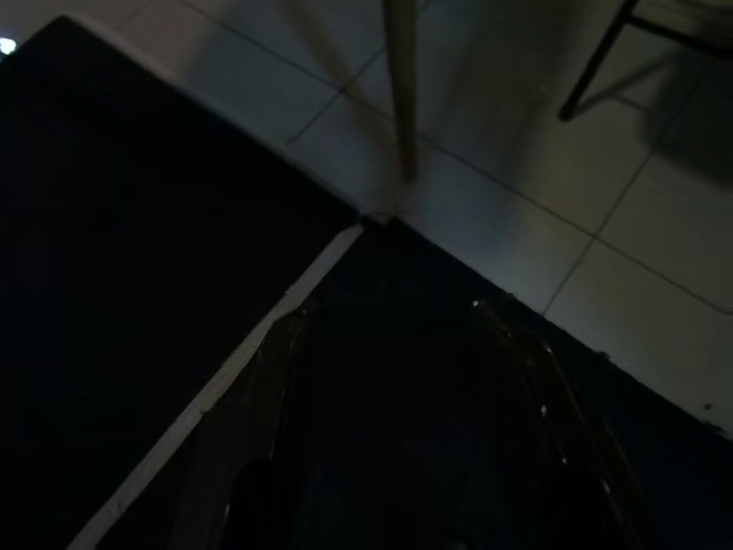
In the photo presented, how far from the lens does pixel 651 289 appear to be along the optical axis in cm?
75.3

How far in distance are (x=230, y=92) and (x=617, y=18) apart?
72.2 cm

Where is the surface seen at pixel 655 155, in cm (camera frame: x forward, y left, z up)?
(84.8, -52.7, 21.7)

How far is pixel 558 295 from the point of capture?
2.472ft

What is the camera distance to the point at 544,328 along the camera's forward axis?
2.401 feet

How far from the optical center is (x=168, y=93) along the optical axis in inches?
37.41

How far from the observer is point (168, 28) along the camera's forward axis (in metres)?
1.026

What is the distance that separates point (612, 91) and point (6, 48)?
1316 mm

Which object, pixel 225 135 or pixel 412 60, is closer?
pixel 412 60

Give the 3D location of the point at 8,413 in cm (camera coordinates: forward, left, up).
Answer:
(72.1, 57.2, -22.2)

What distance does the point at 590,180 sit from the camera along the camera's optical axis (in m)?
0.833

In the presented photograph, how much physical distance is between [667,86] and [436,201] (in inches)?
20.65

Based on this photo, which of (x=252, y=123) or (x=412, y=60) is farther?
(x=252, y=123)

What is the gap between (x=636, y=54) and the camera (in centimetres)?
92.9

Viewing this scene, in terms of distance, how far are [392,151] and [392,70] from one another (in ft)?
0.721

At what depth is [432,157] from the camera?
2.830ft

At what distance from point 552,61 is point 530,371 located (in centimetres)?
102.0

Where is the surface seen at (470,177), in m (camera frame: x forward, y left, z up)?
(0.845, -0.181, 0.175)

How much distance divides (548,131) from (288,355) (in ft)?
2.994

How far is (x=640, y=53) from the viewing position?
36.60 inches
